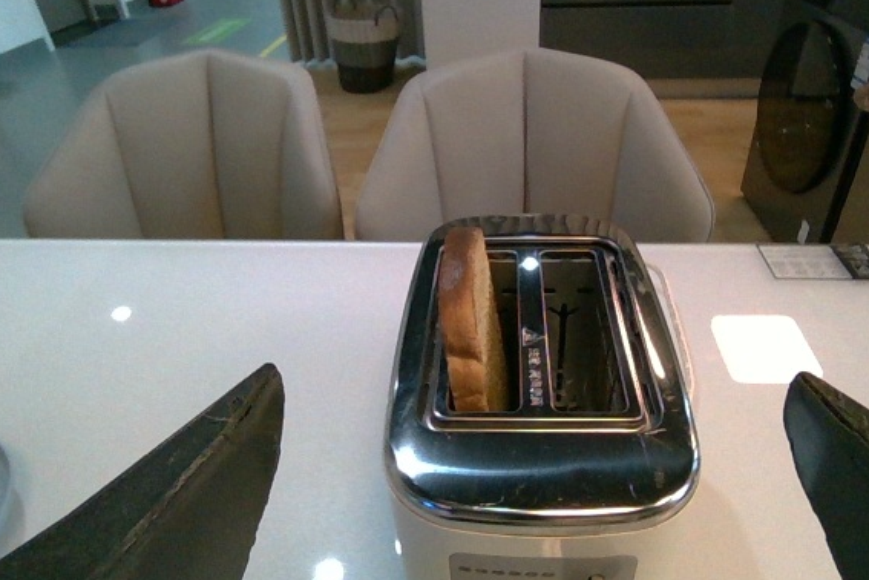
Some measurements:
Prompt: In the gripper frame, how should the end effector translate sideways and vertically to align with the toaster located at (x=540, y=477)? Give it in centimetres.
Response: 1.6 centimetres right, 14.5 centimetres down

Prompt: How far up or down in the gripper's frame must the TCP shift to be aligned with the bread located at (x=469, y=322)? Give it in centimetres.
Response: 11.0 centimetres down

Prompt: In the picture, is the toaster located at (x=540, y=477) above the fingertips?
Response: no

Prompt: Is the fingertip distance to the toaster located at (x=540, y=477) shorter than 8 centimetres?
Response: no

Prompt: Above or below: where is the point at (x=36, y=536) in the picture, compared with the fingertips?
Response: below

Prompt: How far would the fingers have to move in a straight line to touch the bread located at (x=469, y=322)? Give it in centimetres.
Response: 19.9 centimetres

